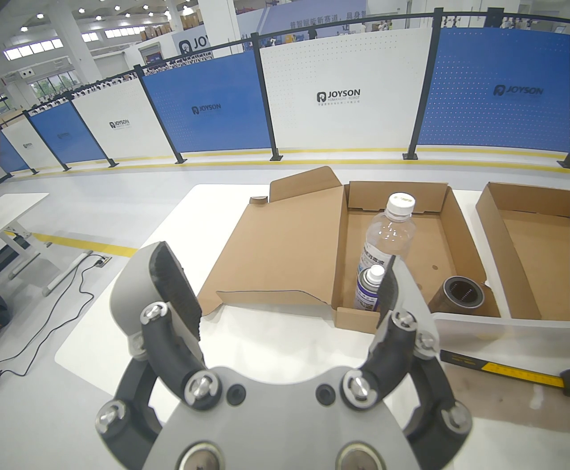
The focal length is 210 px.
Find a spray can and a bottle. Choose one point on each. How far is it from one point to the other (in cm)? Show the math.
Spray can: at (368, 279), depth ≈ 27.8 cm
Bottle: at (390, 232), depth ≈ 27.3 cm
Difference across the image ≈ 6.7 cm
Depth difference = 27.8 - 27.3 = 0.5 cm
Total distance = √(difference across the image² + depth difference²) = √(6.7² + 0.5²) = 6.7 cm
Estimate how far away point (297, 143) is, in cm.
241.8
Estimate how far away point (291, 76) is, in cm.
195.6
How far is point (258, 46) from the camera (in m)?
1.85
